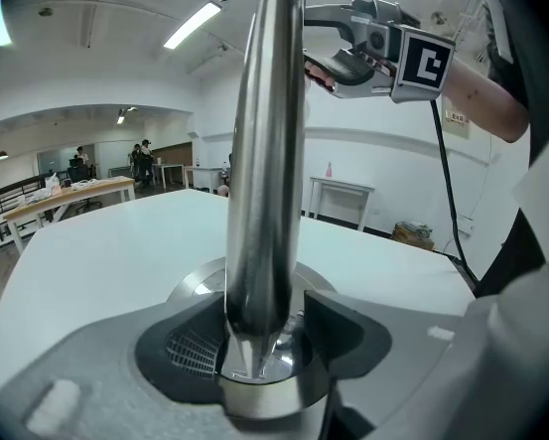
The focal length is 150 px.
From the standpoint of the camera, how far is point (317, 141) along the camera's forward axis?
2174 mm

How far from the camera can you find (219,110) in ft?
9.139

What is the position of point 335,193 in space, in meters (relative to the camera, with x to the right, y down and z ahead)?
(0.977, -0.429, 2.317)

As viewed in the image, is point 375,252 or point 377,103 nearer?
point 375,252

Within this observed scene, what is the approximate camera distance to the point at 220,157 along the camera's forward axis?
129.42 inches

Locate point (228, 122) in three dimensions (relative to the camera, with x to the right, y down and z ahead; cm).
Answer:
(-95.8, -210.9, 279.5)

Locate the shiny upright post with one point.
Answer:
[261, 169]

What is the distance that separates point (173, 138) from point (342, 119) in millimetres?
4871

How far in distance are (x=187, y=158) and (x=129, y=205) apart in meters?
4.672

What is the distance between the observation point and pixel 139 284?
0.135m

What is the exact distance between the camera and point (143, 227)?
10.15 inches

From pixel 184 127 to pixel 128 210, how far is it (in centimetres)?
467.2

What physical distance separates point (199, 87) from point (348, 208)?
4455 mm

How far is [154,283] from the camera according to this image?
0.473ft

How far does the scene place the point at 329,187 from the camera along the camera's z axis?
1921mm

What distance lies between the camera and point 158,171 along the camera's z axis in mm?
4455

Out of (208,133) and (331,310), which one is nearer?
(331,310)
